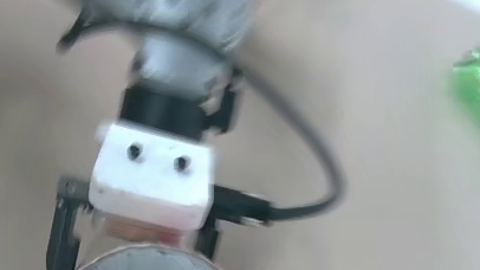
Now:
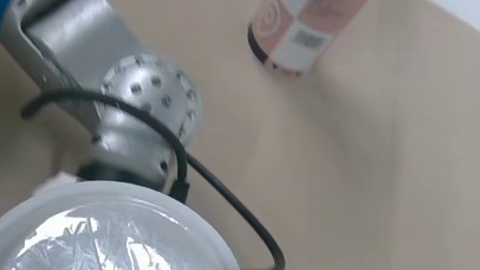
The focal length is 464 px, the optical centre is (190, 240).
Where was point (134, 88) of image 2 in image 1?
moved
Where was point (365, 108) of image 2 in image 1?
[300, 68]
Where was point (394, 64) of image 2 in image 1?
[327, 22]
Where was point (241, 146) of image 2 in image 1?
hidden
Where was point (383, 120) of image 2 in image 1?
[319, 77]
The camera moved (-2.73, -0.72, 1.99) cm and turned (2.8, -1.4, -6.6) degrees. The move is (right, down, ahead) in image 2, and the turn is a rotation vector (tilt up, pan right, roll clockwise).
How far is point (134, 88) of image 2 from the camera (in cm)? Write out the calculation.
In image 1: it moved, so can't triangulate
Estimated depth ≈ 23.1 cm
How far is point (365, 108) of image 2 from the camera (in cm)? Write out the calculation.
In image 1: (300, 68)
Lens distortion: small
With the camera's turn undone = (300, 68) rotated by (-2.8, 1.4, 6.6) degrees = (328, 106)
Parallax in x = 328 - 365 = -37 px
Pixels from centre = 328 - 190 = 138 px
Depth = (focal length × move right - pixels from centre × move ahead) / parallax = (464 × (-2.73) - 138 × 1.99) / (-37) = (-1266.72 - 274.62) / (-37) = -1541.34 / (-37) = 41.7 cm
